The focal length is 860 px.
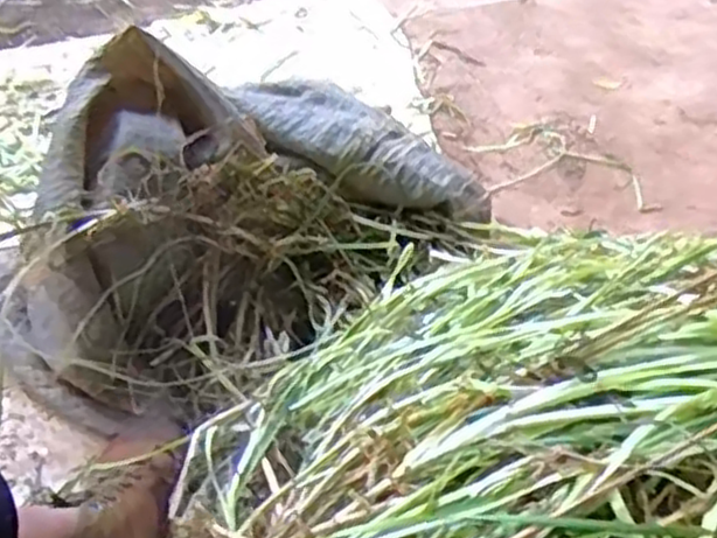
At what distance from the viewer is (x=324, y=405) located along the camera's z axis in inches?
28.41

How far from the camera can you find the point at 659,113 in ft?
4.66

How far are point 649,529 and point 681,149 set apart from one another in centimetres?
98.2

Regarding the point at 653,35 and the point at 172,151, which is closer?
the point at 172,151

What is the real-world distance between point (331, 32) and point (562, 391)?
1168 millimetres

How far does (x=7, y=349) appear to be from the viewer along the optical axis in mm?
958

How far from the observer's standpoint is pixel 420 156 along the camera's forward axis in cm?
103.3

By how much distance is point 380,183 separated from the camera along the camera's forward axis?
102.4 centimetres

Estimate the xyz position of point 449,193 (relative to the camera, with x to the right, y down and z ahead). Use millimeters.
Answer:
(105, -89, 1029)

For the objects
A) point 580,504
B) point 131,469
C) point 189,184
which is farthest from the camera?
point 189,184

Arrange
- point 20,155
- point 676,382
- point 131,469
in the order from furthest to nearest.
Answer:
point 20,155
point 131,469
point 676,382

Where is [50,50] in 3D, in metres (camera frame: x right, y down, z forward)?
(-0.586, -0.416, 1.610)

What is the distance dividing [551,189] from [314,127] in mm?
412

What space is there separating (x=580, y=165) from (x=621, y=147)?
0.08m

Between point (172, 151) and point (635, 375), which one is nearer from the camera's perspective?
point (635, 375)

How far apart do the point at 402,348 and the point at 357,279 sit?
0.879 feet

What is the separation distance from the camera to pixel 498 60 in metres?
1.52

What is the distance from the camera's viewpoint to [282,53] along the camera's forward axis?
1.53 meters

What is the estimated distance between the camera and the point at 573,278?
785 millimetres

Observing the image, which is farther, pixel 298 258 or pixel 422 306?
pixel 298 258

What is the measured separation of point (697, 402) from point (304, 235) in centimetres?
52.8

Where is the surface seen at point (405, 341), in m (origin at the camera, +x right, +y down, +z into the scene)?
(0.040, 0.063, 0.747)

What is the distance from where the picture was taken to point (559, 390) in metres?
0.57
